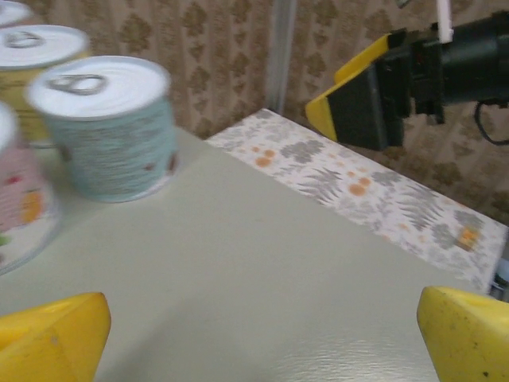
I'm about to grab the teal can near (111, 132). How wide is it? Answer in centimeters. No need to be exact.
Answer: 7 cm
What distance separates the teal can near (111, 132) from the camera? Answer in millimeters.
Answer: 162 mm
